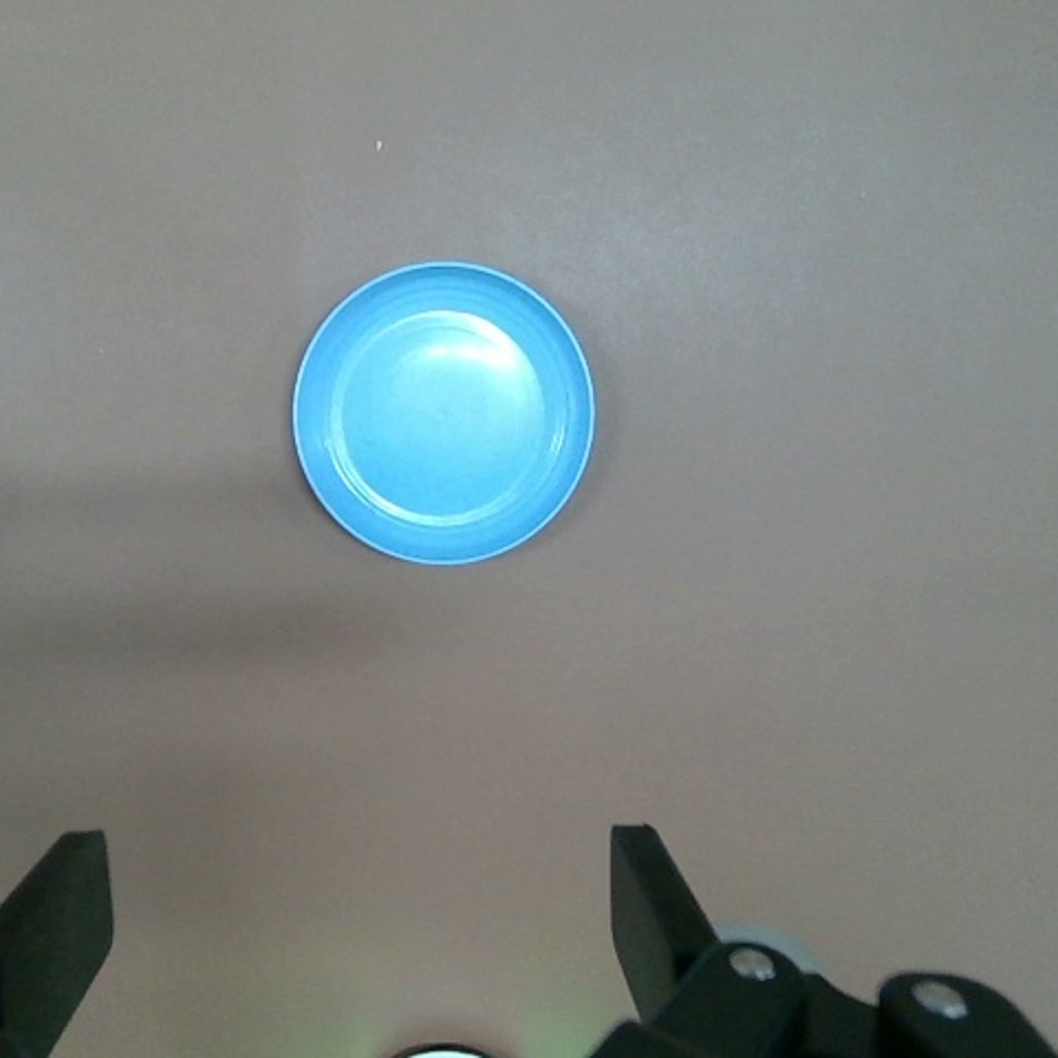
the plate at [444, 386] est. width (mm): 198
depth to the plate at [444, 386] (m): 0.572
